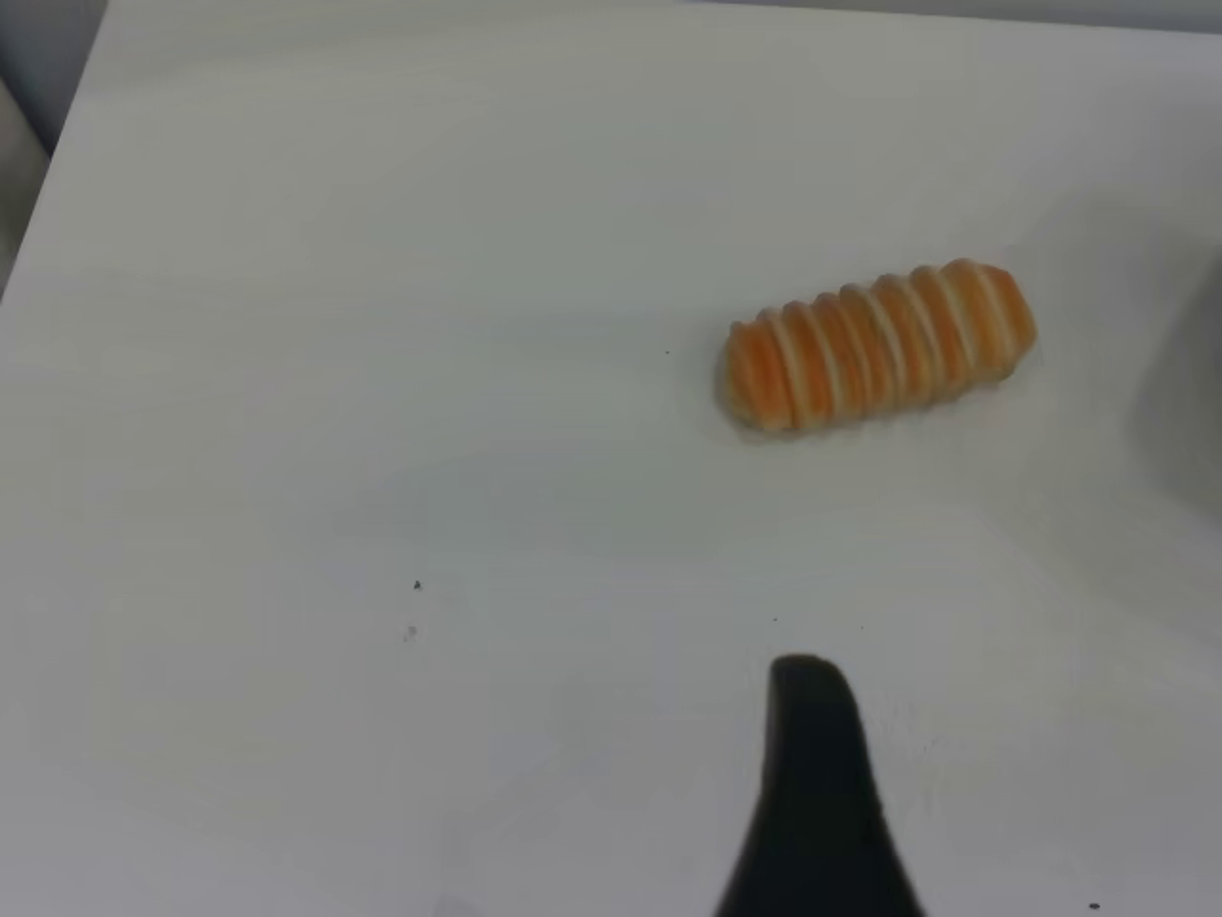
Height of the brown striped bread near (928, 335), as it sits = 1.6 in
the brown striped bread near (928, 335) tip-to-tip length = 5.7 in
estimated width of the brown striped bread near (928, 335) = 2.3 in
